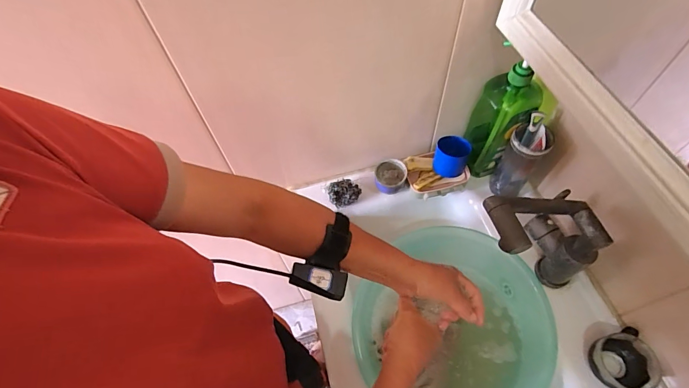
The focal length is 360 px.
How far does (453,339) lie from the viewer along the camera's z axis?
2.051 feet

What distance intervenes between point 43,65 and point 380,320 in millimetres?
611

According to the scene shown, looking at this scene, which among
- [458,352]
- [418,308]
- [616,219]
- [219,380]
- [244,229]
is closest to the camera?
[219,380]

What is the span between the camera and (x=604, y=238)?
495 mm

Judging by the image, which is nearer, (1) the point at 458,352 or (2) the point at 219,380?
(2) the point at 219,380

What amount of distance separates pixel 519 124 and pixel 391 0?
302 mm

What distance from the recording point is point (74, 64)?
0.425 meters

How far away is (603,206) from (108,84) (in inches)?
28.51

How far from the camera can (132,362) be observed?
21.6 cm

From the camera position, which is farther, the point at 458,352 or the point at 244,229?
the point at 458,352

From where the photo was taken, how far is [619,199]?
0.529m

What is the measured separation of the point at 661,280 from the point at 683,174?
0.263 metres

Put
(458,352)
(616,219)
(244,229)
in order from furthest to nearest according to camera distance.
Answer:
(458,352), (616,219), (244,229)

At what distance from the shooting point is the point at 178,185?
12.76 inches

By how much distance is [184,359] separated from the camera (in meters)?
0.257

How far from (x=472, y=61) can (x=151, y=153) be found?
0.516 metres

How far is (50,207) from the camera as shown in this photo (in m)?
0.213

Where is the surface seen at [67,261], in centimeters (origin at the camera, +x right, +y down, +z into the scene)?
(-15.9, 3.9, 20.6)

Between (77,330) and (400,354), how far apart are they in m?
0.334

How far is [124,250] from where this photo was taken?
9.27 inches

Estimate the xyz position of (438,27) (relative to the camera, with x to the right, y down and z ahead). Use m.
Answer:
(0.141, -0.250, 0.537)

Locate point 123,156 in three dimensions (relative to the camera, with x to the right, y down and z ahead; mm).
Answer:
(-171, -29, 277)
